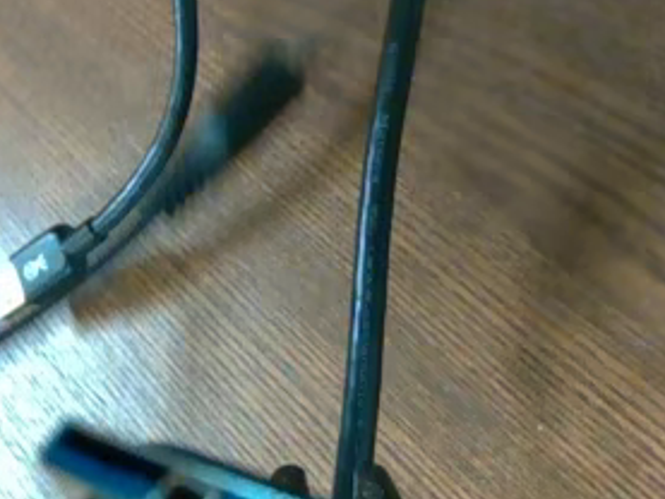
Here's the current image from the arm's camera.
- How far is it from pixel (x=639, y=226) over to pixel (x=37, y=351)?
A. 47.4 inches
B. 12.7 inches
C. 24.6 inches
D. 6.6 inches
- D
- How far is it from pixel (x=620, y=478) over to pixel (x=231, y=80)?
A. 8.9 inches
B. 5.8 inches
- B
- How far is it from pixel (x=214, y=289) over to pixel (x=54, y=409)?
A. 1.6 inches
B. 4.7 inches
C. 2.3 inches
D. 3.3 inches
- C
- So how far away from us is pixel (x=639, y=226) in this picture?
A. 3.6 inches
B. 6.9 inches
- B
